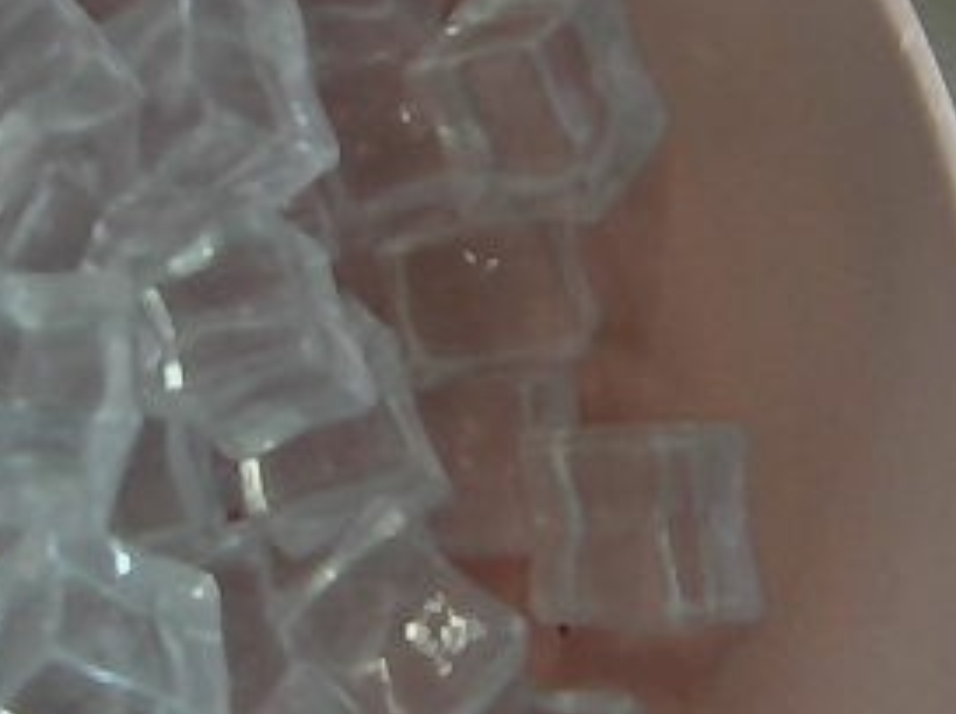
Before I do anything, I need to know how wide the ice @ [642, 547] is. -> 2.6cm
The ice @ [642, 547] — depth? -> 20.0cm
